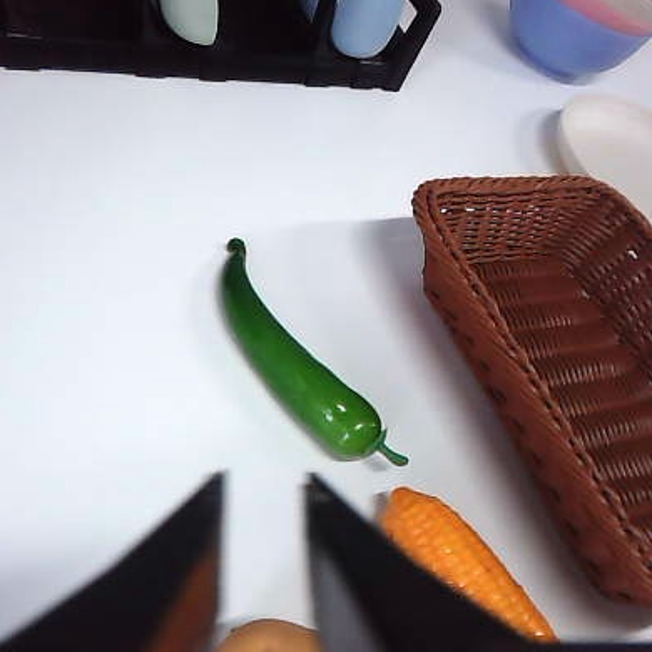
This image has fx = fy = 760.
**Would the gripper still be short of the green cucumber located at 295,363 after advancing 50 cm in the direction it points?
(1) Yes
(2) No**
2

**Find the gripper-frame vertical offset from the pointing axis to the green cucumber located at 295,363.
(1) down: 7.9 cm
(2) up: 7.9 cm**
1

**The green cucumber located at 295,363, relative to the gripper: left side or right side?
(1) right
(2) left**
1

